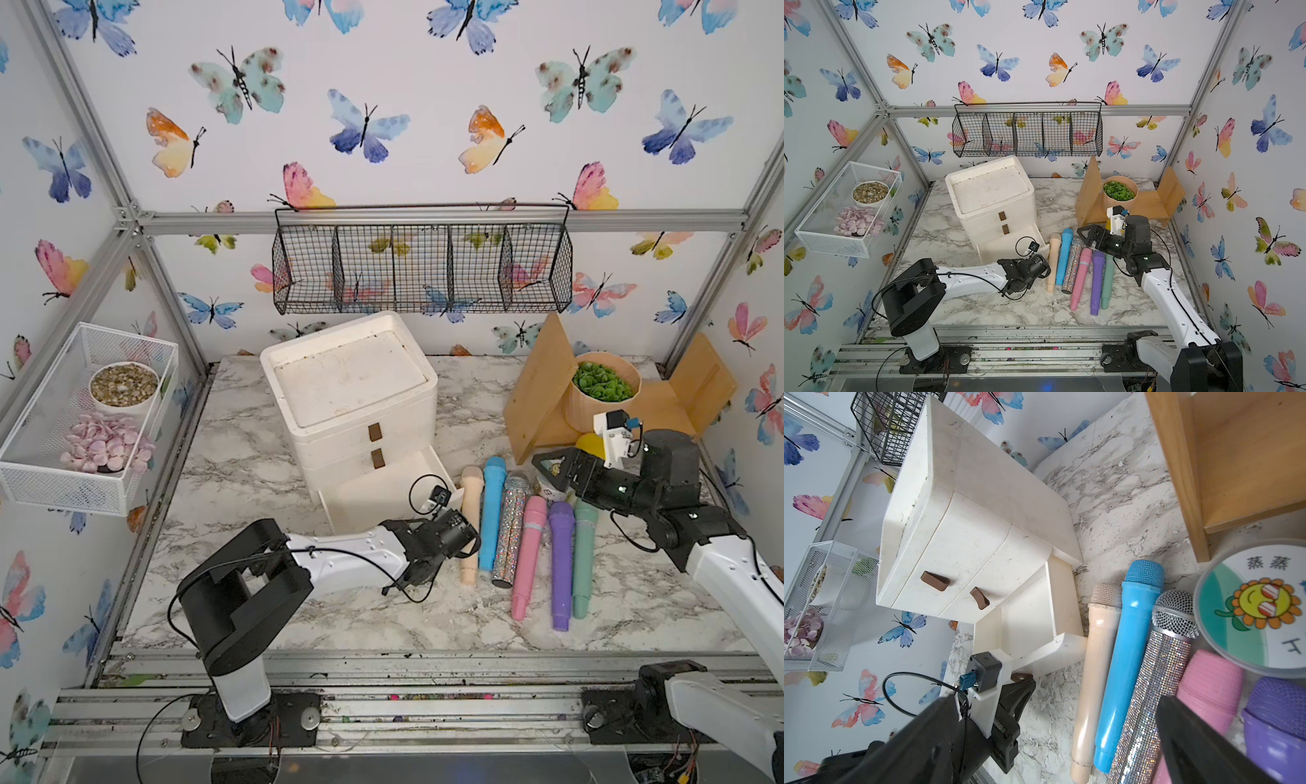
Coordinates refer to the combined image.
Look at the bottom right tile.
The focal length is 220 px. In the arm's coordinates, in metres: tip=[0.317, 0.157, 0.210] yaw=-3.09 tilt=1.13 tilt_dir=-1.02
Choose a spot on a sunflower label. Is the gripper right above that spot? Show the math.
Sunflower label: at (1278, 610)
Where the gripper would land: (1195, 708)
Gap right in the image ≈ 0.085 m
Gap up in the image ≈ 0.054 m
Image right, in the arm's axes = (cos(yaw), sin(yaw)) = (cos(-3.09), sin(-3.09)) = (-0.999, -0.052)
Image up, in the arm's axes = (-sin(yaw), cos(yaw)) = (0.052, -0.999)
Move = gap right × image right + gap up × image up = 0.085 × (-0.999, -0.052) + 0.054 × (0.052, -0.999) = (-0.082, -0.058) m
Target = tip + move = (0.317, 0.157) + (-0.082, -0.058) = (0.235, 0.099) m
Length of the move = √((-0.082)² + (-0.058)²) = 0.100 m
Lined up (within 0.02 m)? 0.100 ≥ 0.02, so no
